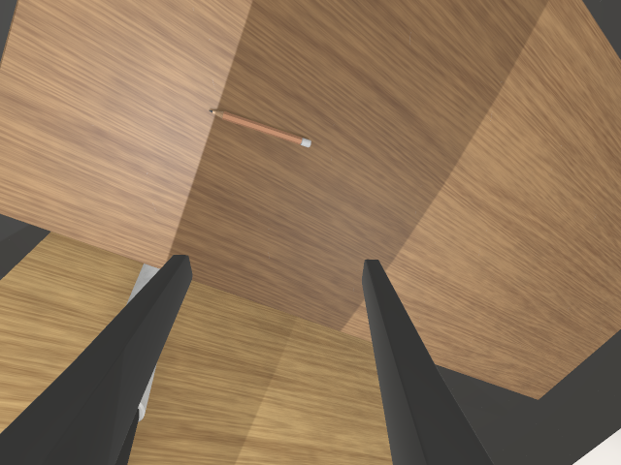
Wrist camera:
the pencil at (262, 128) distance from viewpoint ... 36.5 cm
point (242, 215) vs point (467, 346) farther ... Point (467, 346)
point (471, 263) depth (from camera) ... 55.2 cm
camera-to-point (212, 9) distance ... 31.2 cm
range the pencil at (262, 128) to point (66, 282) ... 59.2 cm
point (66, 282) or point (75, 95) farther away ... Point (66, 282)
